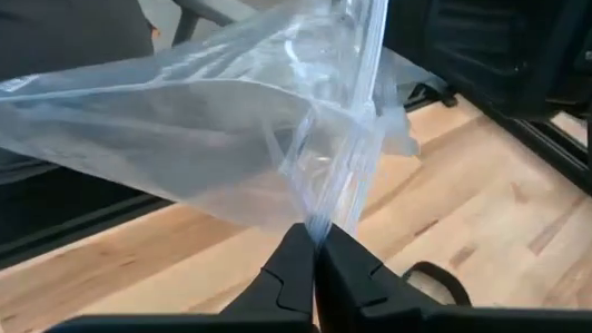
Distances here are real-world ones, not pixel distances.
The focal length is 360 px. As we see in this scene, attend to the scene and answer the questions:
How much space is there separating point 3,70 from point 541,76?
23.36 inches

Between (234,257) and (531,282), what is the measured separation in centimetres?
30.1

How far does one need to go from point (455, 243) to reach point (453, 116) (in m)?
0.24

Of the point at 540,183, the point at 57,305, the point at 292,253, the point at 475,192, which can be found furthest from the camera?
the point at 540,183

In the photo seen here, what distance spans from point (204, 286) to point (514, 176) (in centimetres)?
42.6

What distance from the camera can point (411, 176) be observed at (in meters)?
0.43

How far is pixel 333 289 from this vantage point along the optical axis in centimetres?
7.6

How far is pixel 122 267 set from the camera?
0.846 feet

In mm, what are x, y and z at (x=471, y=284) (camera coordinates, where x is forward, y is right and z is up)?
(347, 165, -112)

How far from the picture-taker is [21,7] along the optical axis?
0.46 meters

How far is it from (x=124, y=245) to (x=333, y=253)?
240 millimetres

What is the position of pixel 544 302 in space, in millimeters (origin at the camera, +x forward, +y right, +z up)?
(359, 241, -132)

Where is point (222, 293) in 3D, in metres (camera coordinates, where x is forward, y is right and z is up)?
(0.269, -0.056, -0.096)

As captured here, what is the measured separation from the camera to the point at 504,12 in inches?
5.34

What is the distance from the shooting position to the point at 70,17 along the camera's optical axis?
1.630 ft

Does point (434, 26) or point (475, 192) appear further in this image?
point (475, 192)

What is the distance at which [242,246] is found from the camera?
0.30 m

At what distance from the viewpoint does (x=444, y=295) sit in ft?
1.08

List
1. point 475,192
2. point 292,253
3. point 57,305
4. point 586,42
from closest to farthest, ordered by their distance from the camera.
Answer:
1. point 292,253
2. point 586,42
3. point 57,305
4. point 475,192

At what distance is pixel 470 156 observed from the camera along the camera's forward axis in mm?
491

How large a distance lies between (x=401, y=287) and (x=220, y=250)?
0.807 feet

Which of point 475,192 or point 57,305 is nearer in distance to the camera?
point 57,305

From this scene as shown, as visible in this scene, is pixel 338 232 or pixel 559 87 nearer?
pixel 338 232
